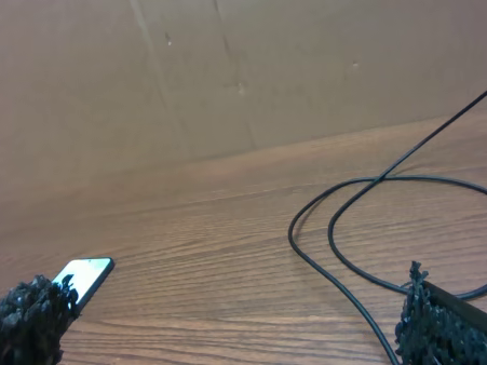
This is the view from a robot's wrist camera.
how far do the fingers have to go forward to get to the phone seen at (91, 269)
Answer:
27.9 cm
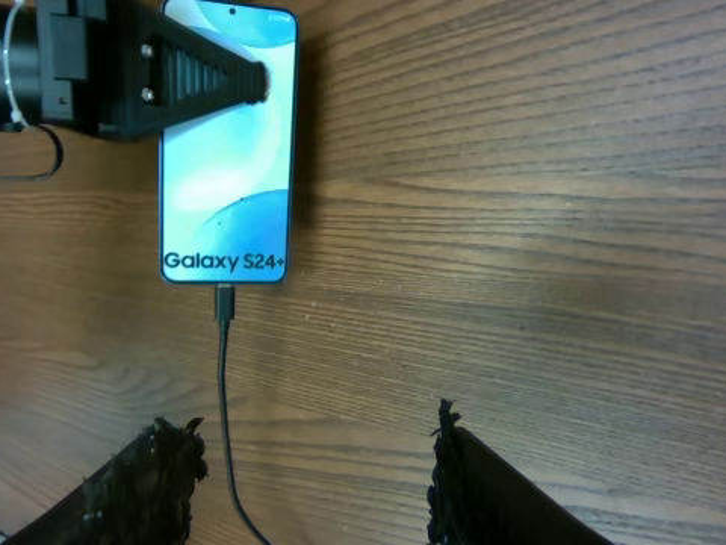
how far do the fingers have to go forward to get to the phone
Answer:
20.8 cm
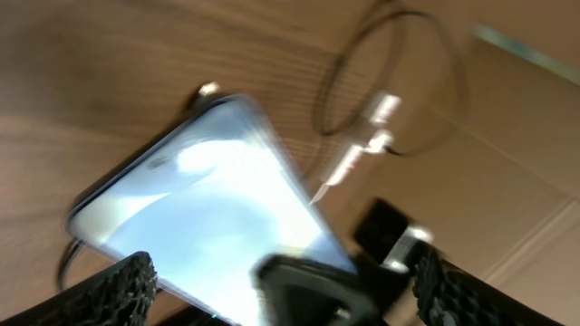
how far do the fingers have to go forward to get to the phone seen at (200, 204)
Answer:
2.9 cm
